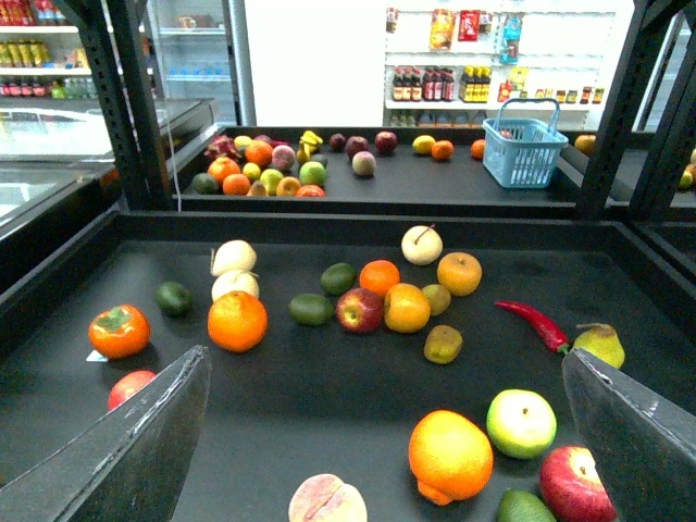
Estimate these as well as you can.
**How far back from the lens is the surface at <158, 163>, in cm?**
Maybe 101 cm.

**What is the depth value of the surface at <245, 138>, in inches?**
Depth: 64 in.

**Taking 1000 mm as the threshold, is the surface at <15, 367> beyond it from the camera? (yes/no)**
No.

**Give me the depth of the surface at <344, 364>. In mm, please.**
I'd estimate 693 mm.

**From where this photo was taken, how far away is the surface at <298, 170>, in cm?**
It's about 147 cm away.

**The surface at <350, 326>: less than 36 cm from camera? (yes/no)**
No.

